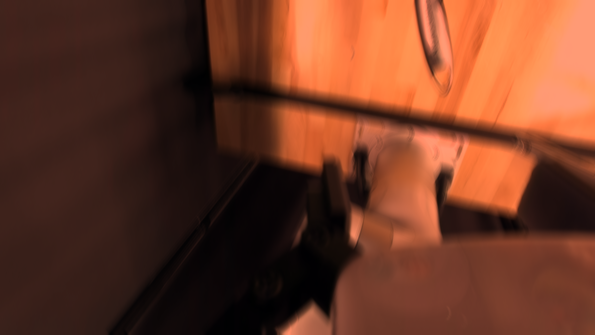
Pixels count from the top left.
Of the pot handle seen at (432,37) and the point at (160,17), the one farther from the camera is the point at (160,17).
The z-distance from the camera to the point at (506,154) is 0.539m.
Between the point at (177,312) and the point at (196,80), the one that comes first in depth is the point at (196,80).
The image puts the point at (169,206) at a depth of 0.730m.
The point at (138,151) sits 0.589m from the camera.
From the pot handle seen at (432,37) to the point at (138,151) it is 0.503m.
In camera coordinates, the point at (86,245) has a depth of 0.526m.
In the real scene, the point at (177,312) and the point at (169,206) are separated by 0.235m, point to point.
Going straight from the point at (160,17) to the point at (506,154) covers 0.624m.
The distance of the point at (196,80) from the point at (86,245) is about 0.330m.
